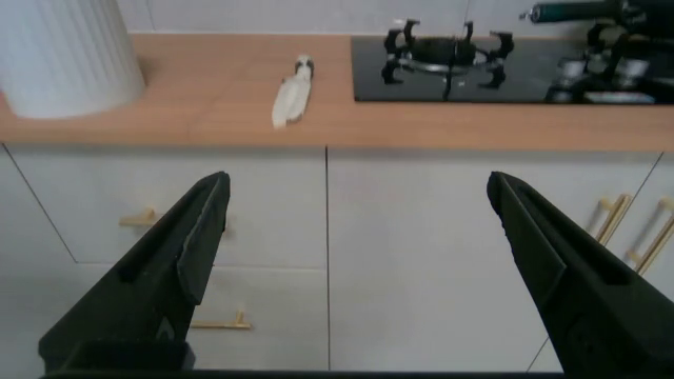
**How far from the camera would you say the surface at x=232, y=45 is?**
75.8 cm

**How far from the camera would you say the surface at x=550, y=114 is?**
43.3 cm

**How far from the camera would you say the surface at x=251, y=264 is?**
53.2 cm

**How far from the camera would you say the surface at x=415, y=227 is?**
47.8 cm

**How far from the camera would you say the surface at x=286, y=65 is?**
61.5 cm

**How far from the camera would you say the surface at x=483, y=126 is?**
40.4 cm

